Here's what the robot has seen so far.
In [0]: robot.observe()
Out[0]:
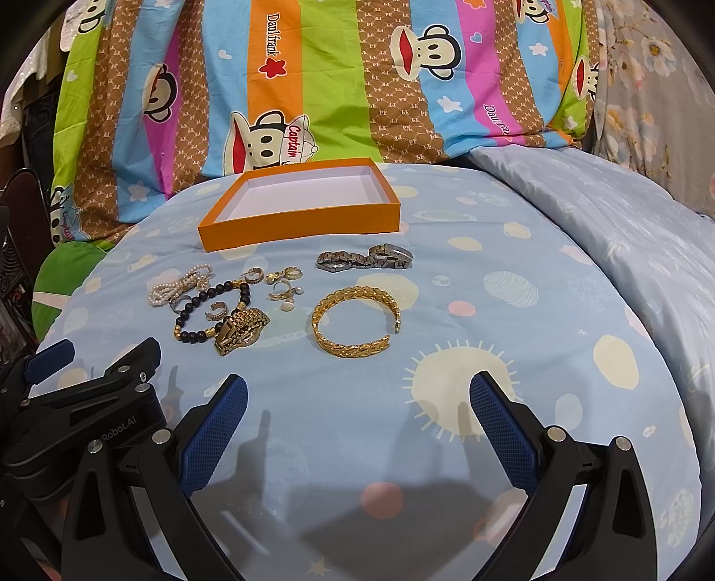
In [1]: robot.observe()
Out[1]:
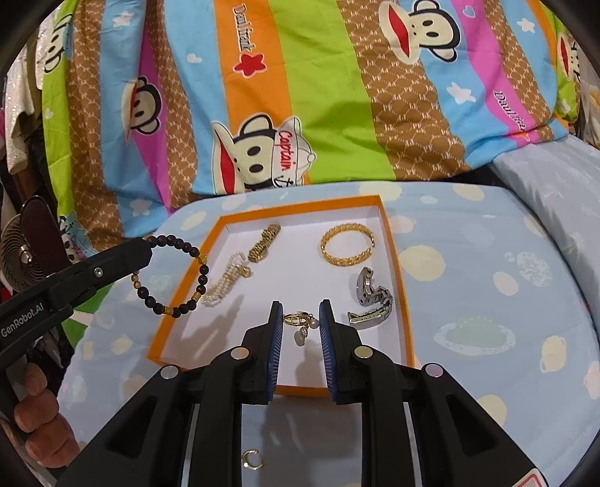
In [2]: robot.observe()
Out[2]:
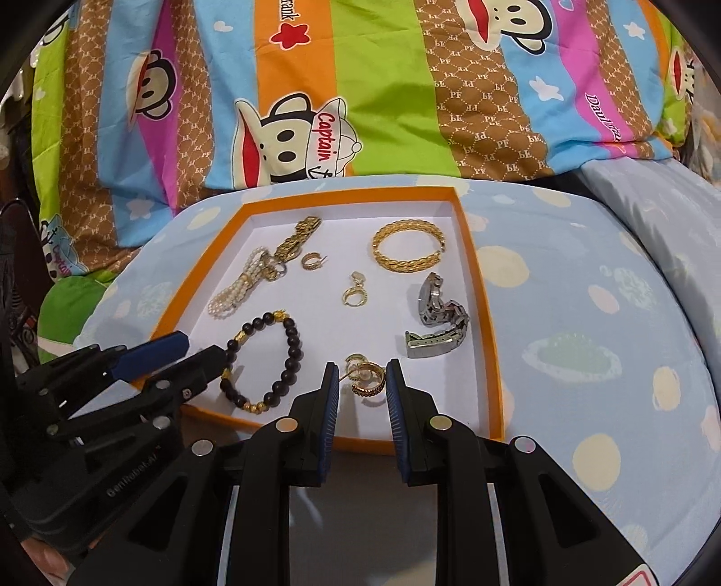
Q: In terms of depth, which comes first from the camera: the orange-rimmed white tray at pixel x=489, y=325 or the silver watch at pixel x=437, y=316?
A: orange-rimmed white tray
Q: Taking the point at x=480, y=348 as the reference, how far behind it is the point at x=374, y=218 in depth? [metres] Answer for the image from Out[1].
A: 0.134
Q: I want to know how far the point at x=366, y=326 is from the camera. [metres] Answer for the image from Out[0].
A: 0.183
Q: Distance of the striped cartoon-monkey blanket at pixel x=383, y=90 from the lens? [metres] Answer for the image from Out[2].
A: 0.328
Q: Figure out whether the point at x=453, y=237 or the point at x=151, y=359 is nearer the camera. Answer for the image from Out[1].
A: point at x=151, y=359
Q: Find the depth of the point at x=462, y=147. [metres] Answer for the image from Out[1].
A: 0.281
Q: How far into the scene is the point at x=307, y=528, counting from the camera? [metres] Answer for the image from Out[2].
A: 0.096
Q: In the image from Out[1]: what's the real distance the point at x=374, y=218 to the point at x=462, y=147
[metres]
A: 0.220
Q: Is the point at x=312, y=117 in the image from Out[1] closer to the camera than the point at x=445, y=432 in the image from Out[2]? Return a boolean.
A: False
